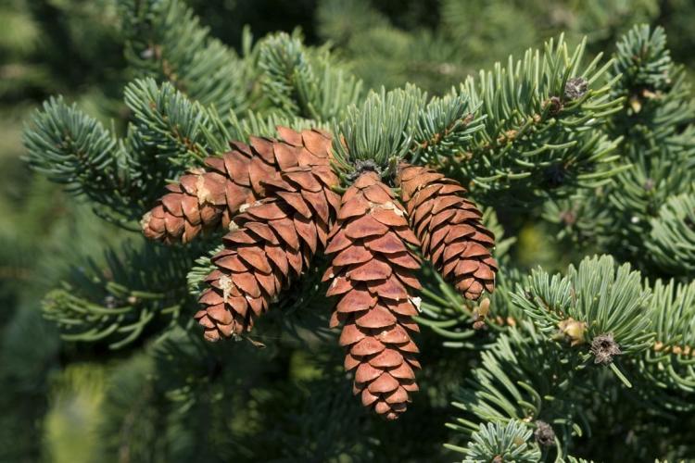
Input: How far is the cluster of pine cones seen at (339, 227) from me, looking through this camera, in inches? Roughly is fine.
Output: 9 in
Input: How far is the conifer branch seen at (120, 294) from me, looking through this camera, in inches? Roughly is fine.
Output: 11 in
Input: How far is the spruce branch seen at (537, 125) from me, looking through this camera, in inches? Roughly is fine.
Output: 10 in
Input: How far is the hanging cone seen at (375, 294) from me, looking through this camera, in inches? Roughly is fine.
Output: 9 in
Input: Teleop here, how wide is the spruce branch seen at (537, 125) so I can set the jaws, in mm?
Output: 34 mm
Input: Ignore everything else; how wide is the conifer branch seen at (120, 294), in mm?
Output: 25 mm
